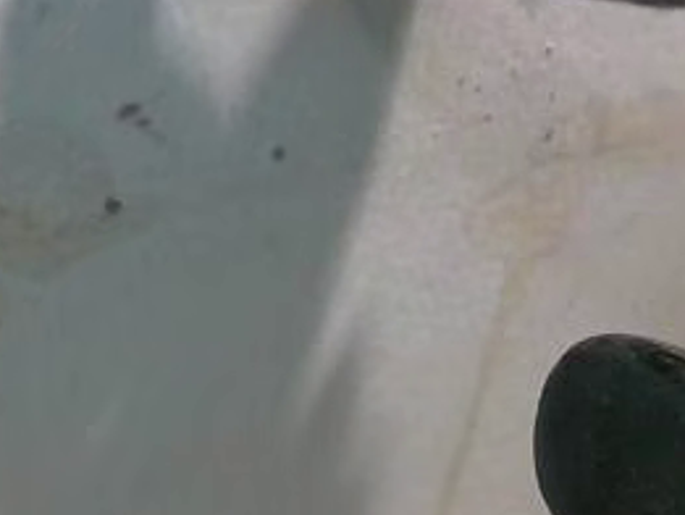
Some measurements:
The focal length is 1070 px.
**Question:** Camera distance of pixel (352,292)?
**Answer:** It's about 35.4 cm away.

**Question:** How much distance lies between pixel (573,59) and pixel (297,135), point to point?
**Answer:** That's roughly 11.6 cm.

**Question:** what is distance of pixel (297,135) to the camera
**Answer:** Depth: 30.5 cm.

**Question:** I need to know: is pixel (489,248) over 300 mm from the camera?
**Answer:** yes

